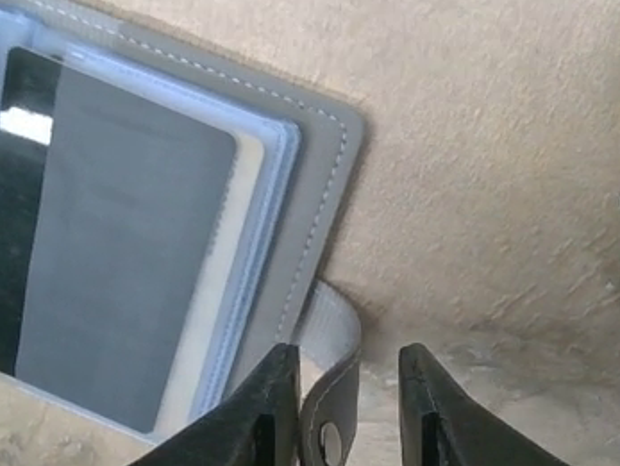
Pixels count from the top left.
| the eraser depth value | no eraser in view |
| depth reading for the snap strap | 14.8cm |
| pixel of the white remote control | not in the image |
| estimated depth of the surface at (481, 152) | 15.2cm |
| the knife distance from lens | not in this picture |
